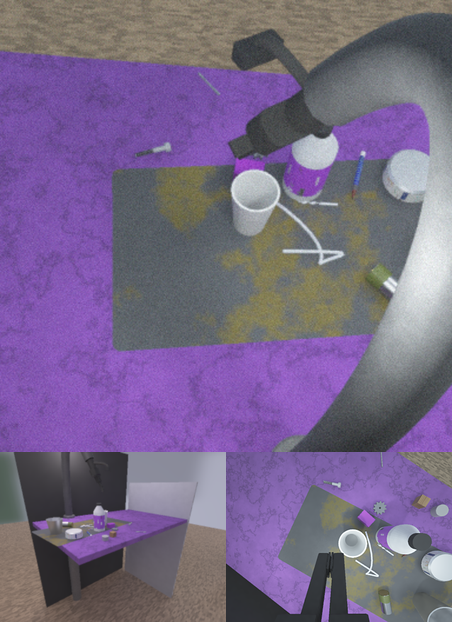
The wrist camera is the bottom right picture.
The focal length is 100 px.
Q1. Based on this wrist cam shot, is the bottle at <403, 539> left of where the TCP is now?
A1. no

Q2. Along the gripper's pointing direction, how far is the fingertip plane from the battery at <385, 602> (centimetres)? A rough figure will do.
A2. 8

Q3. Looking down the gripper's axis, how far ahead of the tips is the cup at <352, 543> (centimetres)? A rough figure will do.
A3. 18

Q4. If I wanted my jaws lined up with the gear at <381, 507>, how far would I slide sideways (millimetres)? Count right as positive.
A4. 144

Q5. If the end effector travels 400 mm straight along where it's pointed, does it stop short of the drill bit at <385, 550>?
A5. no

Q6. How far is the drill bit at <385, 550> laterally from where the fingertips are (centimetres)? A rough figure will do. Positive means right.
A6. 16

